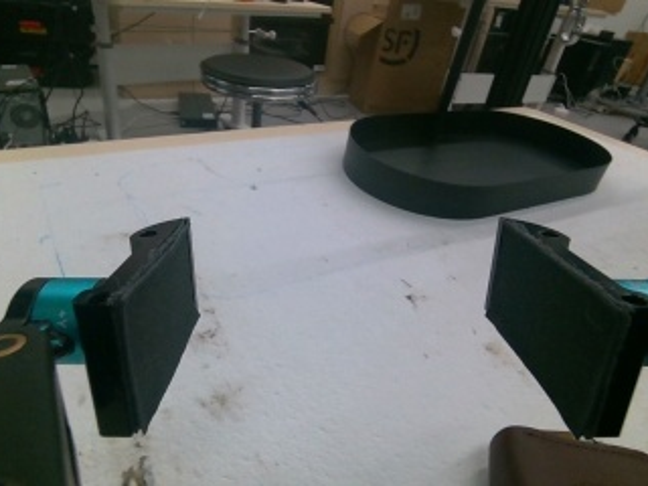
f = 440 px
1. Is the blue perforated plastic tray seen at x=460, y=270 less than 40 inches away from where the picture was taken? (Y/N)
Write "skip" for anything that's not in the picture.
skip
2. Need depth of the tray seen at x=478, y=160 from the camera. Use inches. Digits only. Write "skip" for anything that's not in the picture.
18.6
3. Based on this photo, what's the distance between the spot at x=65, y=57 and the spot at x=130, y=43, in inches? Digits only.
29.1
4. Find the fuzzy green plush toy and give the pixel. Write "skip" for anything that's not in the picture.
skip
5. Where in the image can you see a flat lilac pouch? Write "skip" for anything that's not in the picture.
skip
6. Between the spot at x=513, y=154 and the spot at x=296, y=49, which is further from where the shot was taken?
spot at x=296, y=49
